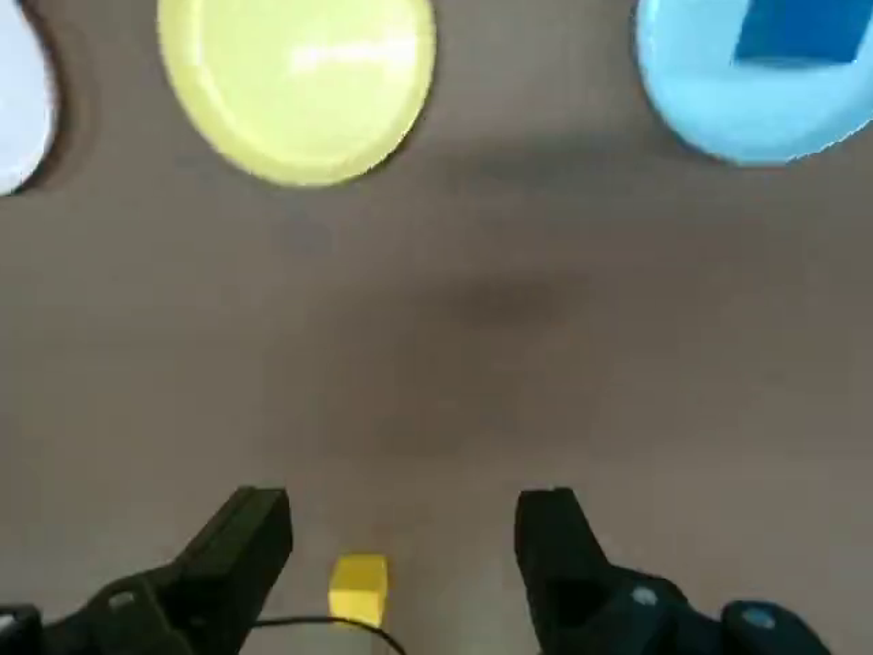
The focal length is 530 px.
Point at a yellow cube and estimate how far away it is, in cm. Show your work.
Pixel: (359, 583)
Endpoints: (330, 582), (387, 592)
Size in pixels = √((387 − 330)² + (592 − 582)²) = 58 px
Actual size ≈ 5.7 cm
Depth = focal length × actual size ÷ size in pixels = 530 × 5.7 ÷ 58 = 52.1 cm
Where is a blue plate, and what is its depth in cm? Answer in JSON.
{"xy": [771, 112], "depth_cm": 35.3}
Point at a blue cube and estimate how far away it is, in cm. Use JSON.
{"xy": [786, 33], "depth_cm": 30.6}
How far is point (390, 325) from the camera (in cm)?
44.6
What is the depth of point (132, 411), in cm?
50.5
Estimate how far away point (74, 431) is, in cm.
52.1
